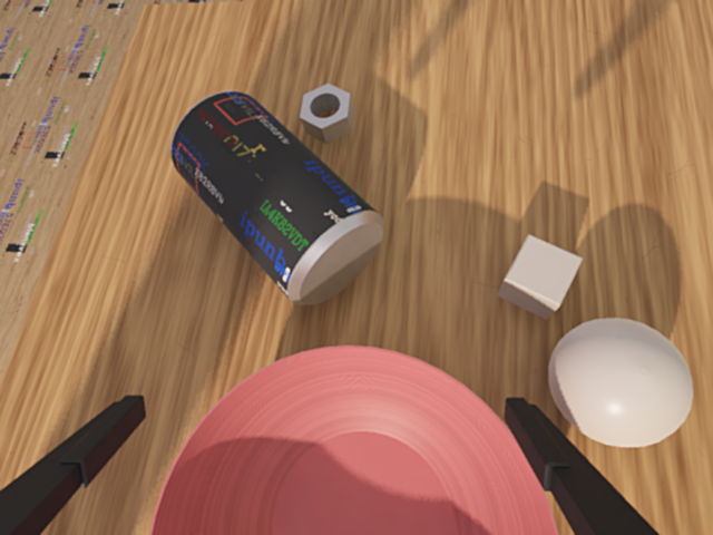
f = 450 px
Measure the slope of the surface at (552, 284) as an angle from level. 0 degrees
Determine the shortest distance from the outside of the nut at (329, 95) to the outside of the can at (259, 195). 2.0 cm
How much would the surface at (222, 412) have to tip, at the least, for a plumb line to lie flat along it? 4 degrees
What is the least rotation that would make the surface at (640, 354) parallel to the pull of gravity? 77 degrees
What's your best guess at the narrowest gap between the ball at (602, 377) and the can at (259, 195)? 10.4 cm
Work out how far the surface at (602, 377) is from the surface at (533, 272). 6.2 cm
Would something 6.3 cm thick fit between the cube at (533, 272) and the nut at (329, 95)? Yes
